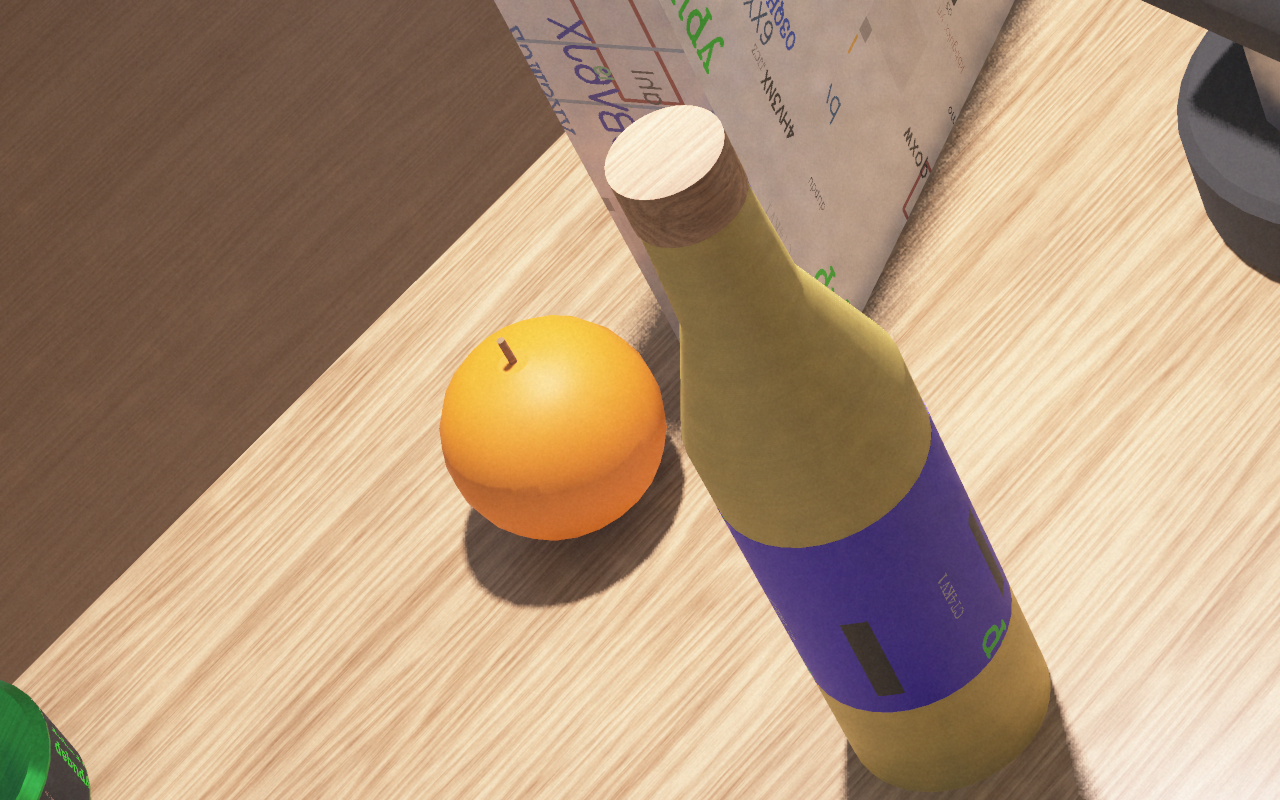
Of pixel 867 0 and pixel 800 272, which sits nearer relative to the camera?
pixel 800 272

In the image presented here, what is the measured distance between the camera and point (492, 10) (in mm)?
2761

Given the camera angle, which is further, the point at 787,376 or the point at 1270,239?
the point at 1270,239

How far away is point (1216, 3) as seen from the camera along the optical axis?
919mm

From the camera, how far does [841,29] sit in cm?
100.6

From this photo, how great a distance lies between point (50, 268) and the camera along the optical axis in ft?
9.039

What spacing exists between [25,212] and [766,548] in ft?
6.781

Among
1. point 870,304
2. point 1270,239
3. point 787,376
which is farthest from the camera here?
point 870,304

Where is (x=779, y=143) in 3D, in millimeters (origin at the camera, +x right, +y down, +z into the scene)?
(42, -77, 981)

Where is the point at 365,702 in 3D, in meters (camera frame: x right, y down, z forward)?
(-0.085, 0.093, 1.009)

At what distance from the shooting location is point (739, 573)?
98.8 cm

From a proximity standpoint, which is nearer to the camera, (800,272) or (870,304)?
(800,272)

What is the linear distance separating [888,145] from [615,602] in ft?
0.563

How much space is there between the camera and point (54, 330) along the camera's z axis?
2701 mm

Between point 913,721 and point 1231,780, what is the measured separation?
0.086 m

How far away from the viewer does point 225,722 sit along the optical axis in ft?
3.364

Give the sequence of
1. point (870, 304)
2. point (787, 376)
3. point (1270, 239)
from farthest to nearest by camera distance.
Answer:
point (870, 304) → point (1270, 239) → point (787, 376)

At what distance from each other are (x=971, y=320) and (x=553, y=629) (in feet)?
0.530

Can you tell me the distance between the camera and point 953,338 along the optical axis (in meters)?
1.017

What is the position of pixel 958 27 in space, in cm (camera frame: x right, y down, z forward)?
(10.4, -12.2, 107.2)

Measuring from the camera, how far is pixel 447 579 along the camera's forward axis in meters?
1.030

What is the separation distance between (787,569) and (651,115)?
13.3 centimetres

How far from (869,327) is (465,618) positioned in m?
0.240
